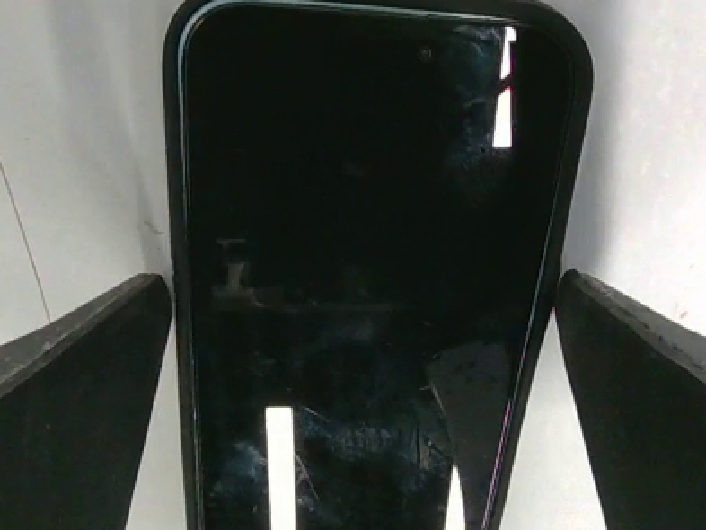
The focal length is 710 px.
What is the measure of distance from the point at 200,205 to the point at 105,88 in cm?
3.1

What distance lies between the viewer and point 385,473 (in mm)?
170

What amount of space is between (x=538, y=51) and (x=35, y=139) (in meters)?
0.10

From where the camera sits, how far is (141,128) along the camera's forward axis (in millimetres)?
144

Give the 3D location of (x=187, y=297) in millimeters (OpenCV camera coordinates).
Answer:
(-34, 6, 148)

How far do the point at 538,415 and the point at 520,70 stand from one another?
92mm

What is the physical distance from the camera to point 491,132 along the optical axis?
0.13 meters

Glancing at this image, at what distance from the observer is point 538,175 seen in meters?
0.13

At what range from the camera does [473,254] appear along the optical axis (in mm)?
142

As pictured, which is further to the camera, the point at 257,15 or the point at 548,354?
the point at 548,354

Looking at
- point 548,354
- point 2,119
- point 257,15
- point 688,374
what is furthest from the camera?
point 548,354

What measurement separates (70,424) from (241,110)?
0.06 m

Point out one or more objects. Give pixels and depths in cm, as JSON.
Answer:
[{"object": "black phone", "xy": [378, 135], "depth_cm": 13.0}]

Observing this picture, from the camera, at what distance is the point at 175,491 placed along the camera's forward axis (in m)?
0.19

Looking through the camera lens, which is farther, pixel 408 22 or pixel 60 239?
pixel 60 239

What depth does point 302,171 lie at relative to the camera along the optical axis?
13.4 cm

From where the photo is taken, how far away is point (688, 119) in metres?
0.14

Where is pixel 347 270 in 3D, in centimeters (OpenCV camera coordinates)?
(-0.1, 0.1, 14.4)
